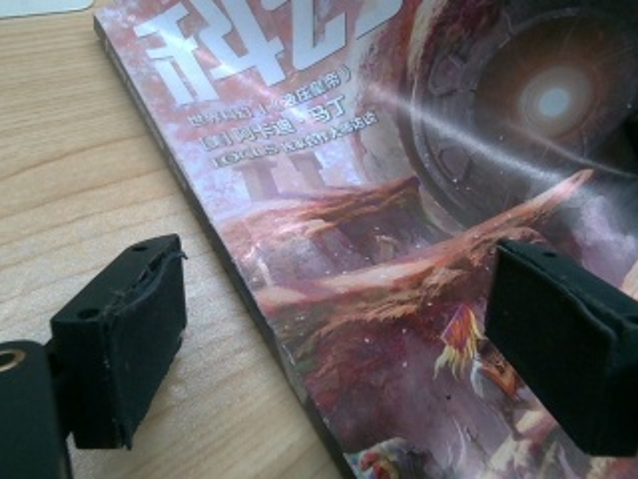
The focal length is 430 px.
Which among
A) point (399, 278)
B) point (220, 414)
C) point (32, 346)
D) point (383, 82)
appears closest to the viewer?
point (32, 346)

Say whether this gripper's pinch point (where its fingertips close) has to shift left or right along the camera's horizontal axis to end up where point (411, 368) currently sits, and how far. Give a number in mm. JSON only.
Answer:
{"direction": "right", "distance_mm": 20}

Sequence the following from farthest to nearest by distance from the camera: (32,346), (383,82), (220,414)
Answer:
(383,82) > (220,414) > (32,346)

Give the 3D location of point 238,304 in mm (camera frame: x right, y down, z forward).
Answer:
(-21, 17, 111)

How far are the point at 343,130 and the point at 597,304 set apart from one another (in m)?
0.099

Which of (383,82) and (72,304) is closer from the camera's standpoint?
(72,304)

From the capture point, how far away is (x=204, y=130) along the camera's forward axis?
135mm

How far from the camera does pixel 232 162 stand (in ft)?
0.430

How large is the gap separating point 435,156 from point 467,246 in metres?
0.039

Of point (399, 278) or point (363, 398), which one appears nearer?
point (363, 398)

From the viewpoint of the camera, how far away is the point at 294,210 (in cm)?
12.5

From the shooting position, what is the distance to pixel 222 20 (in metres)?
0.151

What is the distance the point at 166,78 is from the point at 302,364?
0.103m

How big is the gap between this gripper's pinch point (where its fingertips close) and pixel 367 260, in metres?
0.016

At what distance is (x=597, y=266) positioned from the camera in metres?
0.138

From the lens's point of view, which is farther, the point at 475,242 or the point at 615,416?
the point at 475,242

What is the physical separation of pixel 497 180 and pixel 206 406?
118mm

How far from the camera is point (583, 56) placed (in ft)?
0.465

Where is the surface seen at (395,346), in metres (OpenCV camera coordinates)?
(0.020, 0.028, 0.113)

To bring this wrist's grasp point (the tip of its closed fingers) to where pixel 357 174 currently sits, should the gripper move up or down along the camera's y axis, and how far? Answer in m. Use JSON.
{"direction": "up", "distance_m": 0.027}

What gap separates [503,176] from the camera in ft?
0.502

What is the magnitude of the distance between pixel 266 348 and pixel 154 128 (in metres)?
0.077

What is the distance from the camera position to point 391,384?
0.107m

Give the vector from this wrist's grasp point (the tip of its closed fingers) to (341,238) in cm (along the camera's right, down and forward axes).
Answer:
(0.4, -0.8, 0.9)

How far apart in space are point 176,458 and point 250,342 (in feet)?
0.098

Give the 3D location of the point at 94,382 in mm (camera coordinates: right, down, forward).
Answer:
(-33, 21, 61)

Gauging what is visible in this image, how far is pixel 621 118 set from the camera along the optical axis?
14.6 centimetres
